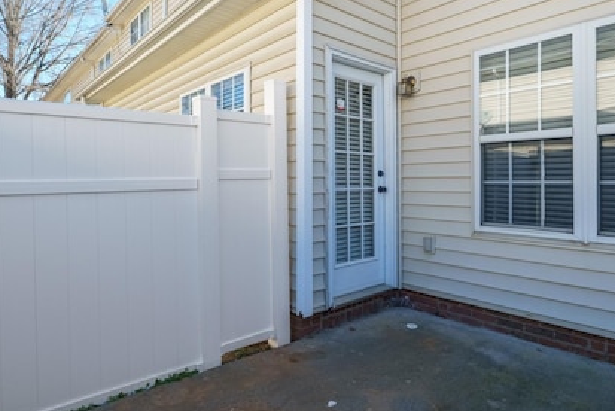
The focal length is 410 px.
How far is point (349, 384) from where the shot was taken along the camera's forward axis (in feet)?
9.20

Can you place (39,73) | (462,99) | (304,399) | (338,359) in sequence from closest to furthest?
(304,399)
(338,359)
(462,99)
(39,73)

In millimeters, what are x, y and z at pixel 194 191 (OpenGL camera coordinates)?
(-808, 109, -2985)

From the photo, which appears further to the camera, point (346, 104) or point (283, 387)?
point (346, 104)

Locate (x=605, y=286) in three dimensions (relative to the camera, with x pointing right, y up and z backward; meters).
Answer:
(2.21, -0.59, -3.06)

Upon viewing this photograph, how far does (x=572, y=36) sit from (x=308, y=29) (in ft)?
6.82

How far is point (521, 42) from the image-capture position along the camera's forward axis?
11.0 ft

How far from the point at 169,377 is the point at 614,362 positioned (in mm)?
3180

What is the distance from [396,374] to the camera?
2.93 metres

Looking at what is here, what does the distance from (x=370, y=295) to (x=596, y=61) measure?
2.76 metres

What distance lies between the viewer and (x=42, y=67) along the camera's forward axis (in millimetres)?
11783

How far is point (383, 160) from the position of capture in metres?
4.32

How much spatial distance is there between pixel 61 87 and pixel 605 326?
604 inches

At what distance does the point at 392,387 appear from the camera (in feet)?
9.04

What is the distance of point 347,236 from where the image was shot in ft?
13.1

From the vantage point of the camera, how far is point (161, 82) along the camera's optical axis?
6329 mm

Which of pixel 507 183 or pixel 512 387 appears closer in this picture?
pixel 512 387

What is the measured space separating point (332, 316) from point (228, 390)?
1.31 meters

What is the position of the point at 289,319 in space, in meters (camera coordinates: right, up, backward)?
(-0.15, -0.96, -3.58)

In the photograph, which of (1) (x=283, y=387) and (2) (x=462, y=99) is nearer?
(1) (x=283, y=387)

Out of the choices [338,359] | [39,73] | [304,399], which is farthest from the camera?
[39,73]

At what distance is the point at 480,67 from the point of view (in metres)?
3.66

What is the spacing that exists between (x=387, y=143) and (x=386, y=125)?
0.62 ft
